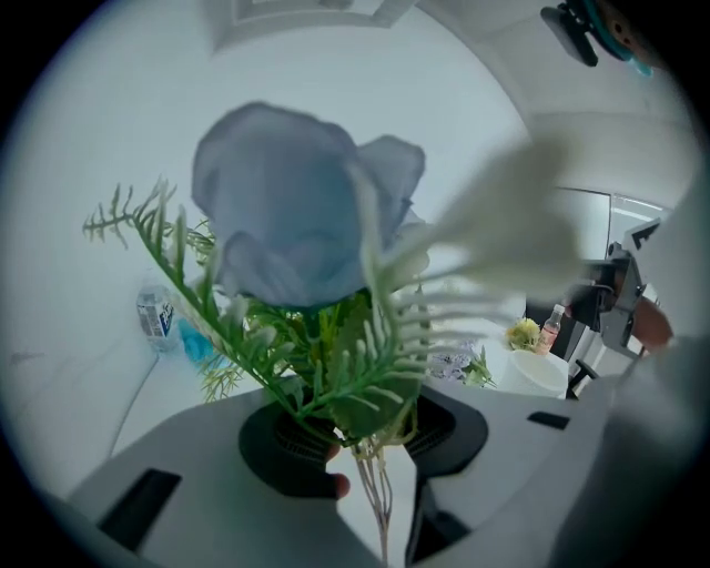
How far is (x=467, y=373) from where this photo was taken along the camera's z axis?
27.7 cm

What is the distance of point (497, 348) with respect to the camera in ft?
1.356

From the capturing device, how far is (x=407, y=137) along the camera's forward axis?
1.278 feet
